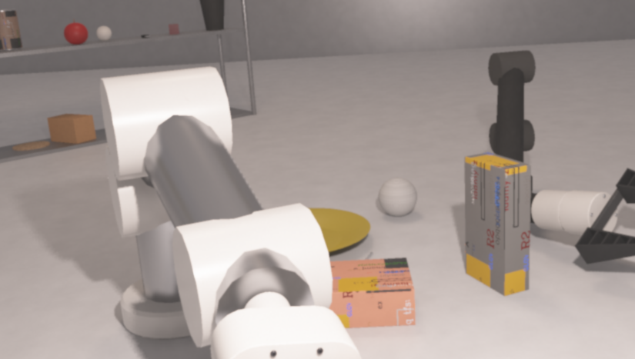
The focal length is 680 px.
the box at (x=372, y=293) minus the spot at pixel (x=235, y=189) depth = 14 cm
distance from the box at (x=372, y=293) to the spot at pixel (x=401, y=199) = 37 cm
the spot at pixel (x=401, y=199)/the spot at pixel (x=401, y=111) closer to camera = the spot at pixel (x=401, y=199)
spatial distance the spot at pixel (x=409, y=303) to the spot at pixel (x=235, y=189) = 27 cm
camera depth of the spot at pixel (x=392, y=83) = 276 cm
depth at the spot at pixel (x=62, y=161) = 177 cm
the spot at pixel (x=62, y=161) / the spot at pixel (x=401, y=111) distance = 101 cm
farther target (the spot at pixel (x=409, y=303), the spot at pixel (x=449, y=253)) = the spot at pixel (x=449, y=253)
